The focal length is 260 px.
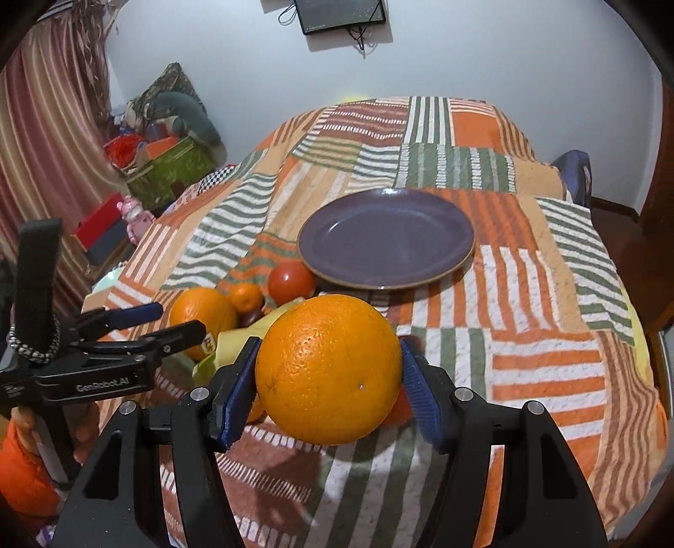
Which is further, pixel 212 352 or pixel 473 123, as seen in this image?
pixel 473 123

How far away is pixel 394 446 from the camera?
0.133 meters

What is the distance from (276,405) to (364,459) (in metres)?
0.088

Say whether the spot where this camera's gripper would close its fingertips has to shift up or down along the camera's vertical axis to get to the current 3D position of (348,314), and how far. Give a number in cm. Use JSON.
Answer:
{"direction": "up", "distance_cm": 2.3}

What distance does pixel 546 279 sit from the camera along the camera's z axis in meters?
0.192

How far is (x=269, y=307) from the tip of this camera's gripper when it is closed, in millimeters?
139

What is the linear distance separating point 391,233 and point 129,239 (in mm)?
1023

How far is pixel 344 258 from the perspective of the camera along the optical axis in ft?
0.880

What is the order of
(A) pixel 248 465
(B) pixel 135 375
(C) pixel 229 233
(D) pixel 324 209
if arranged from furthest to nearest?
(C) pixel 229 233, (D) pixel 324 209, (A) pixel 248 465, (B) pixel 135 375

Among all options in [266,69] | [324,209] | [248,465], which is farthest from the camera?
[266,69]

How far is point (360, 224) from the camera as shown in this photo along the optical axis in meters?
0.309

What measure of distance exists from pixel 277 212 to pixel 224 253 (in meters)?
0.092

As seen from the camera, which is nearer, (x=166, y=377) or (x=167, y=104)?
(x=166, y=377)

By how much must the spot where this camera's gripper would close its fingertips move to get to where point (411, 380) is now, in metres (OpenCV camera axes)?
(0.030, 0.002, -0.038)

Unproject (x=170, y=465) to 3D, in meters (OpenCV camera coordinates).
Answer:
(-0.121, 0.141, 0.132)

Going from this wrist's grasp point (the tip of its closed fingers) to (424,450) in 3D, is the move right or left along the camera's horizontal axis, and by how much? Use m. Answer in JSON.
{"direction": "right", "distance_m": 0.057}

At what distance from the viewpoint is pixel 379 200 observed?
0.327 metres

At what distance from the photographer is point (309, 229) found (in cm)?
30.4

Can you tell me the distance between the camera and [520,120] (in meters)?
0.875

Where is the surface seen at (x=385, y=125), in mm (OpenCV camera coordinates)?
(124, -337, 493)

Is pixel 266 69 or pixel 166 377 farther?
pixel 266 69

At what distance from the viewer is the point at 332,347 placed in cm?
8.8

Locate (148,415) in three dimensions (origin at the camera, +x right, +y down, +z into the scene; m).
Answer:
(-0.058, 0.043, 0.060)

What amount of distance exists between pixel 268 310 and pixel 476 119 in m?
0.592

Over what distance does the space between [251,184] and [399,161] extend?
27.7cm

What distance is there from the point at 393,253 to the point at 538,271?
0.522 ft

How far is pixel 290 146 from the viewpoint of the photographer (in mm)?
459
